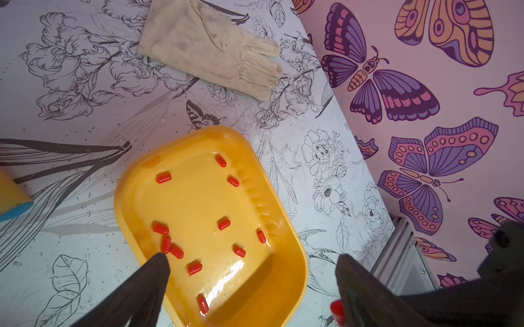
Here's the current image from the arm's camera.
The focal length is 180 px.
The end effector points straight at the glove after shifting 0.074 meters to the left and 0.106 meters up.
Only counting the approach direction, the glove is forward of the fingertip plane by 0.308 meters.
